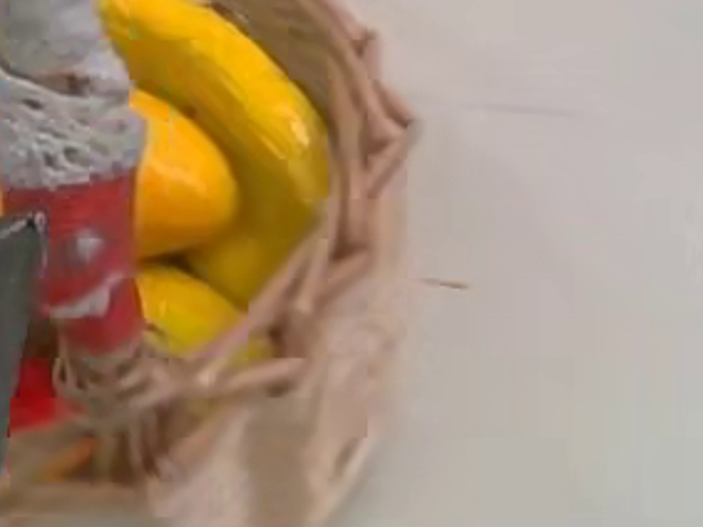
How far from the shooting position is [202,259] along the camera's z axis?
0.263 meters

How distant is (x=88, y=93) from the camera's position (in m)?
0.128

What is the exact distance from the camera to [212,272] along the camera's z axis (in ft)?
0.858

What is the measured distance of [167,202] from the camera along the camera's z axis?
0.820ft

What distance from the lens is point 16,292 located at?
0.304ft

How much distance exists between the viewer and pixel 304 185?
24.8cm
